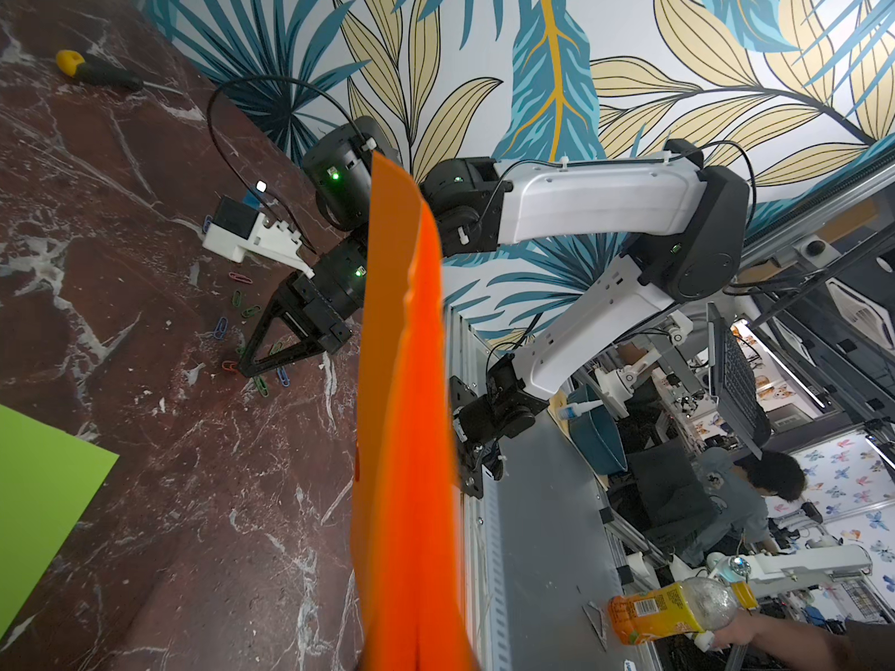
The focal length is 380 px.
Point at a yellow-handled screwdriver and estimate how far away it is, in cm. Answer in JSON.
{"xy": [81, 66], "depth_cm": 39.9}
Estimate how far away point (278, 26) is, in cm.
59.9
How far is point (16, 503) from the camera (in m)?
0.220
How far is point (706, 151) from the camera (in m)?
0.632
